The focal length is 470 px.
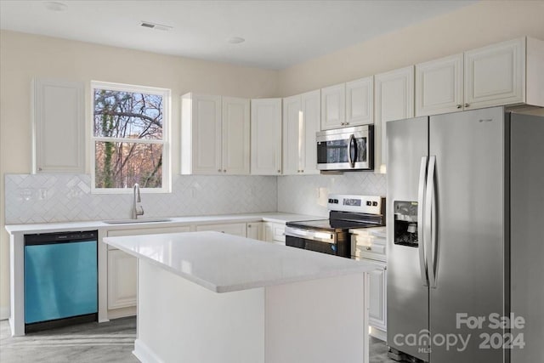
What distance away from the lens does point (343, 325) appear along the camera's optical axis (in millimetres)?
2287

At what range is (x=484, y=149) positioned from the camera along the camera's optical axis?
2.83 metres

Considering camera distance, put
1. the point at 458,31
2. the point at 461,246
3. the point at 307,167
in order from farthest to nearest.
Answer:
the point at 307,167 > the point at 458,31 > the point at 461,246

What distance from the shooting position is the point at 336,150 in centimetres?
460

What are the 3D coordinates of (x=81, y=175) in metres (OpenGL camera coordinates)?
(-1.92, 0.06, -4.73)

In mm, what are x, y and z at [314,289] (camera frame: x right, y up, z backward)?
(196, -502, -2180)

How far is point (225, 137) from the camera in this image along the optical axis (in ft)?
17.4

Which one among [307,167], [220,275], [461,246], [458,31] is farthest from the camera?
[307,167]

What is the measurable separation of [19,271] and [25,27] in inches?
85.7

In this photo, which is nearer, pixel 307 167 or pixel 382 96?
pixel 382 96

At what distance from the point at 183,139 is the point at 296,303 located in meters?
3.48

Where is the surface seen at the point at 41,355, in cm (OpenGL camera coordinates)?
(-172, -130, -350)

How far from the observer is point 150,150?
526 cm

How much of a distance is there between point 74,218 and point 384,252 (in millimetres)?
3027

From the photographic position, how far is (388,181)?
347 cm

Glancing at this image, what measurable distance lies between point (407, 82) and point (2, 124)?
144 inches

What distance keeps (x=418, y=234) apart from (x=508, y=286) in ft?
2.08

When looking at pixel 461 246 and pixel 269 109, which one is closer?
pixel 461 246

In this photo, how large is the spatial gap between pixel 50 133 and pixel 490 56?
3.73m

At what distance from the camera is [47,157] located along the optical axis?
14.1ft

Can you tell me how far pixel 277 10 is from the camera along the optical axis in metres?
3.85

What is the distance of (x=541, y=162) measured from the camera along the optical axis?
2.91 m

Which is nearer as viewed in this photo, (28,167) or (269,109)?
(28,167)
